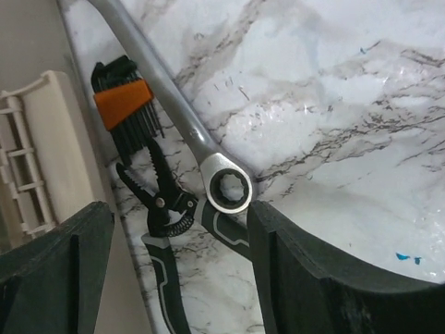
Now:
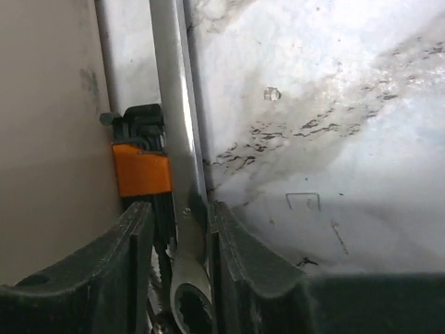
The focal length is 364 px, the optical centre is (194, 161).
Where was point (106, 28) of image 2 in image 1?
[75, 27]
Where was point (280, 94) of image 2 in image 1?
[203, 35]
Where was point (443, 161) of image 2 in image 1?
[276, 41]
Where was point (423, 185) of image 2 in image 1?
[271, 54]
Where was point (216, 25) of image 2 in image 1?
[161, 9]
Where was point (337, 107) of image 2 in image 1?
[231, 33]
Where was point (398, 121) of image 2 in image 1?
[256, 31]
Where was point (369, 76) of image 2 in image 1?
[242, 16]
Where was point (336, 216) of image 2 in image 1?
[240, 84]
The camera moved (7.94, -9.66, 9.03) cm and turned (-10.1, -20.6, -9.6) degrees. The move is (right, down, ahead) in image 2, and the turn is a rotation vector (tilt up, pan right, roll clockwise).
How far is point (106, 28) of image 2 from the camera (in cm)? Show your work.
Same point in image 1: (75, 27)
Lens distortion: small
Without the rotation = (75, 27) rotated by (10.1, 20.6, 9.6) degrees = (236, -53)
Shift in x = 236 - 106 = 130 px
Pixels from centre = 236 - 194 = 42 px
Depth = (focal length × move right - pixels from centre × move ahead) / shift = (364 × 7.94 - 42 × 9.03) / 130 = (2890.16 - 379.26) / 130 = 2510.9 / 130 = 19.3 cm
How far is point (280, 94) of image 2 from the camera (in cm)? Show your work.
Same point in image 1: (203, 35)
Lens distortion: small
Without the rotation = (203, 35) rotated by (10.1, 20.6, 9.6) degrees = (380, -43)
Shift in y = -43 - 94 = -137 px
Pixels from centre = -43 - 161 = -204 px
Depth = (focal length × move down - pixels from centre × move ahead) / shift = (364 × (-9.66) - (-204) × 9.03) / (-137) = (-3516.24 - (-1842.12)) / (-137) = -1674.12 / (-137) = 12.2 cm
